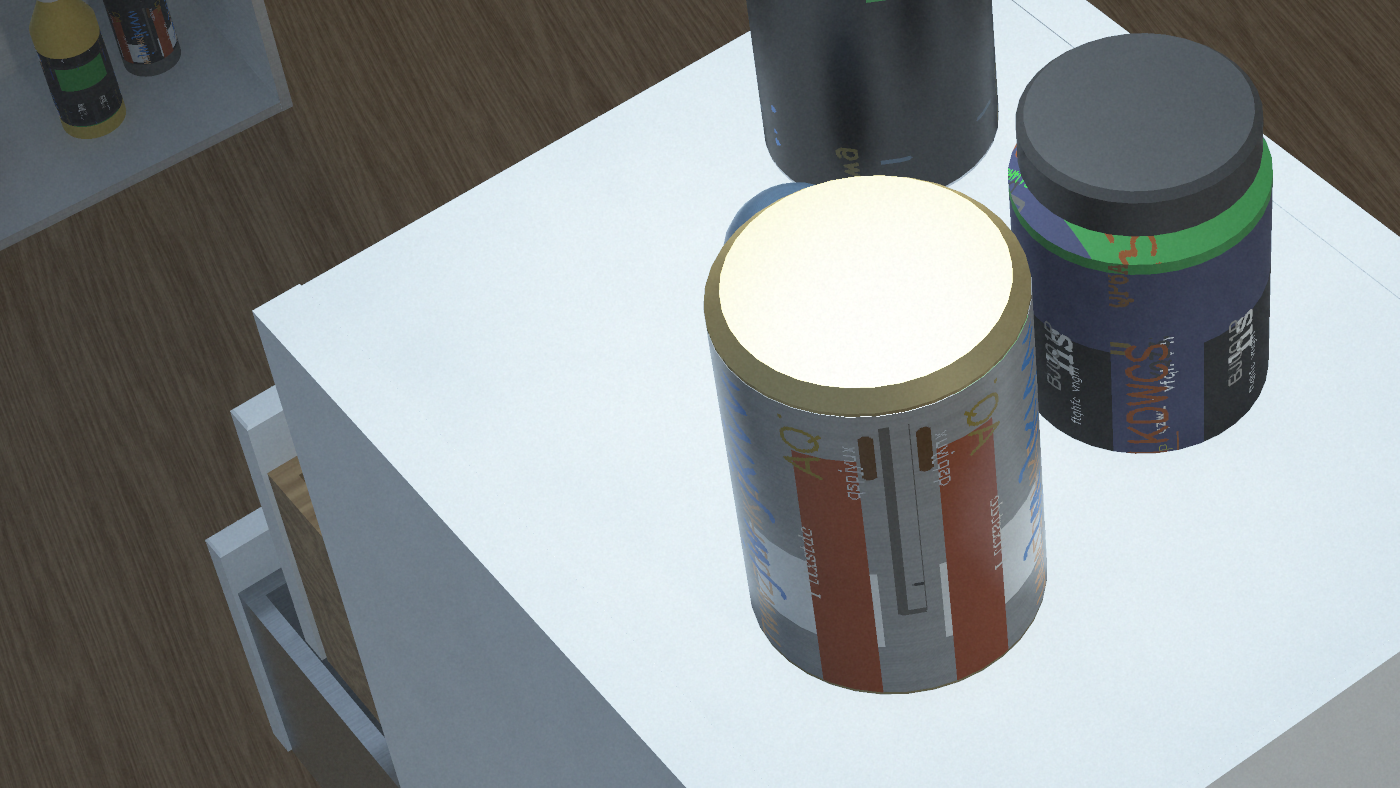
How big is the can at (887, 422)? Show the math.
Real size ≈ 12.6 cm
Edges: (848, 178), (931, 689)
Apparent size = sqrt((931 - 848)^2 + (689 - 178)^2) = 518 px
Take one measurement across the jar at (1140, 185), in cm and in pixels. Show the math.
Real size ≈ 10.6 cm
Edges: (1140, 33), (1140, 453)
Apparent size = 453 - 33 = 420 px
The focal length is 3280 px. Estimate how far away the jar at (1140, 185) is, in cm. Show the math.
Distance from the camera = focal length * real size / apparent size = 3280 * 10.6 / 420 = 82.8 cm
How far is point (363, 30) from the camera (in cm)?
300.8
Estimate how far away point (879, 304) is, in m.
0.73
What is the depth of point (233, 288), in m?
2.80
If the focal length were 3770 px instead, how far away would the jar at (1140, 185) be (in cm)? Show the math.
Distance from the camera = focal length * real size / apparent size = 3770 * 10.6 / 420 = 95.1 cm
